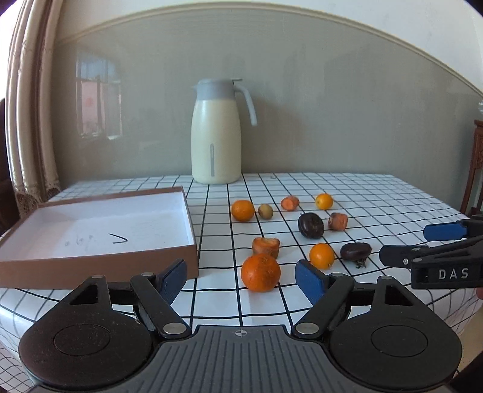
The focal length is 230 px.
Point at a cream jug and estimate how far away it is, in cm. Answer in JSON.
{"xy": [215, 125], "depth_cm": 51.1}
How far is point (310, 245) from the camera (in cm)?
31.6
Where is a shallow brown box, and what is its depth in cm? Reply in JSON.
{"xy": [119, 236], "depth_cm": 32.2}
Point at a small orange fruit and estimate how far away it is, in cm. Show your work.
Position in the image: (242, 209)
Endpoints: (231, 211), (254, 211)
Apparent size = 254 − 231 = 23 px
Real size ≈ 4.0 cm
Depth = focal length × real size / apparent size = 230 × 4.0 / 23 = 40.0 cm
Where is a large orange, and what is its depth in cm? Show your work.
Position in the image: (260, 272)
Endpoints: (240, 272), (280, 272)
Apparent size = 280 − 240 = 40 px
Real size ≈ 4.2 cm
Depth = focal length × real size / apparent size = 230 × 4.2 / 40 = 24.1 cm
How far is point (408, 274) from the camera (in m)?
0.232
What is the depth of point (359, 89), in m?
0.611
